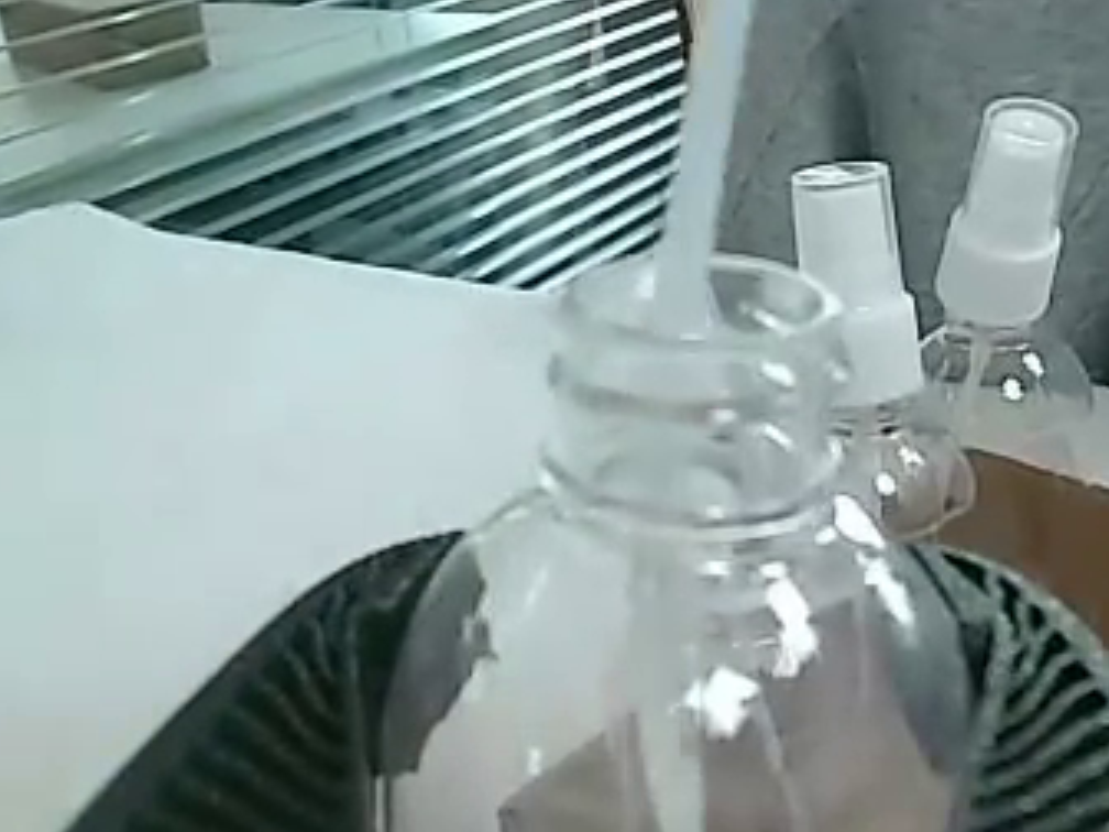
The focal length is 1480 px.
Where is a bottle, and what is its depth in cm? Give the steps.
Pixel: (674, 721)
Edge pixels: (391, 691), (968, 691)
Size in the image = 968 - 391 = 577 px
Physical size ~ 4.2 cm
Distance = focal length * physical size / size in the image = 1480 * 4.2 / 577 = 10.8 cm
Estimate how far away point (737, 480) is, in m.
0.10
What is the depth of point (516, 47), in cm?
129.2
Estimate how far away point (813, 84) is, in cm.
52.8
